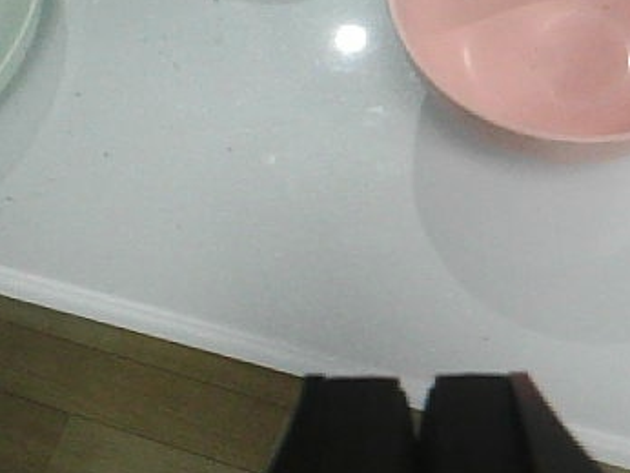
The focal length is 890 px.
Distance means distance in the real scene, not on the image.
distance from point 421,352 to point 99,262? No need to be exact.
126 millimeters
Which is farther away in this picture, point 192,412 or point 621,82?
point 192,412
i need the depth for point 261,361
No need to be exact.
329 millimeters
